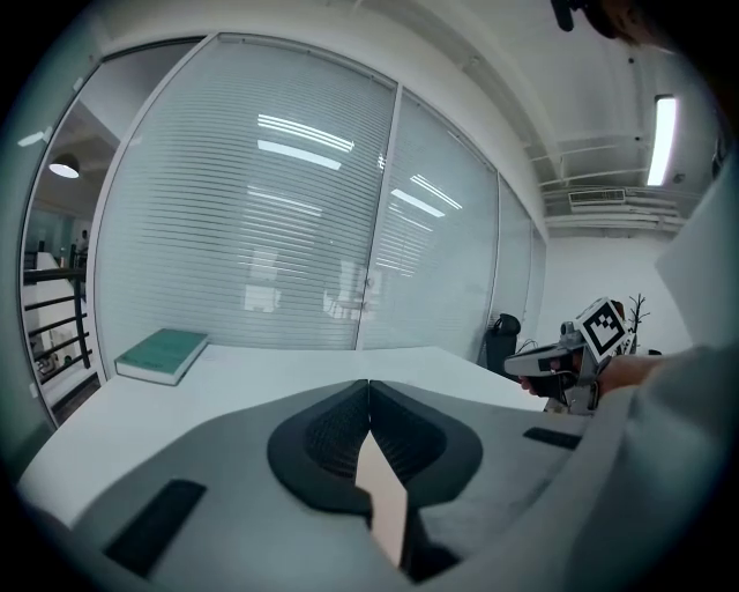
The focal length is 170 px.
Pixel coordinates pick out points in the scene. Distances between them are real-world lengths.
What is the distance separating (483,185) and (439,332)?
3.739 feet

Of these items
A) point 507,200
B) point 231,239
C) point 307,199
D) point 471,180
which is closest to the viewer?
point 231,239

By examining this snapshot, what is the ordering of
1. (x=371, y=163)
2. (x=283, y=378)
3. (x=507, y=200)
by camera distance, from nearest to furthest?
1. (x=283, y=378)
2. (x=371, y=163)
3. (x=507, y=200)

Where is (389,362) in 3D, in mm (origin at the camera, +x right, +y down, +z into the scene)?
(76, 254, 636)

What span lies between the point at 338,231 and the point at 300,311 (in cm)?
32.9

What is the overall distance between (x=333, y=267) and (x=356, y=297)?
15.1 cm

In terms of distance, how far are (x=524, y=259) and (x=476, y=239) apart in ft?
3.859

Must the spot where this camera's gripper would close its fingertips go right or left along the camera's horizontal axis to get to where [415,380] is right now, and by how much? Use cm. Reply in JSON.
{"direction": "right", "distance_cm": 13.8}

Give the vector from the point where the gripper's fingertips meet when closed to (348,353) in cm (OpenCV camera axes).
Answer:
(-9.0, 16.7, 53.6)

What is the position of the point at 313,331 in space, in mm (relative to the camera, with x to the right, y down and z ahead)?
(-210, 134, 631)

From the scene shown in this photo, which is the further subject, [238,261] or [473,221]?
[473,221]

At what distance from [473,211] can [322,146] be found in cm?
99.0

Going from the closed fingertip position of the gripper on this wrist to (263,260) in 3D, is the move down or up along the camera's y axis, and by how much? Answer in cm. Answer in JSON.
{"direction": "up", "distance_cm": 17.0}

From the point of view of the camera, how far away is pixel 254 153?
1.459 ft

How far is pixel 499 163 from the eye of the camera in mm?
1176

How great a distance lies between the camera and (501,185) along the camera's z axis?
120.5 centimetres

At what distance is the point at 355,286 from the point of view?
690mm

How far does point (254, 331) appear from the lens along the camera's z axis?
0.530 meters

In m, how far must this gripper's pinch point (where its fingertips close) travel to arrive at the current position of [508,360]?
0.230

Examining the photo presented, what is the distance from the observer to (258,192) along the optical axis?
48.1 cm

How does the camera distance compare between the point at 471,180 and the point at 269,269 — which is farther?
the point at 471,180

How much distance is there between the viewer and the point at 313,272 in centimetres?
61.0

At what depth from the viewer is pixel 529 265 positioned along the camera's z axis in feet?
5.515

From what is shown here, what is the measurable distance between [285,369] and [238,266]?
0.360 meters

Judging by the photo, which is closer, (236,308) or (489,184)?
(236,308)

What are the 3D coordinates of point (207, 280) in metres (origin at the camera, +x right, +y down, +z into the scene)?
(-0.520, -0.049, 0.440)

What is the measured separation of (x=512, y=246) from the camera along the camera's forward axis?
134.9 centimetres
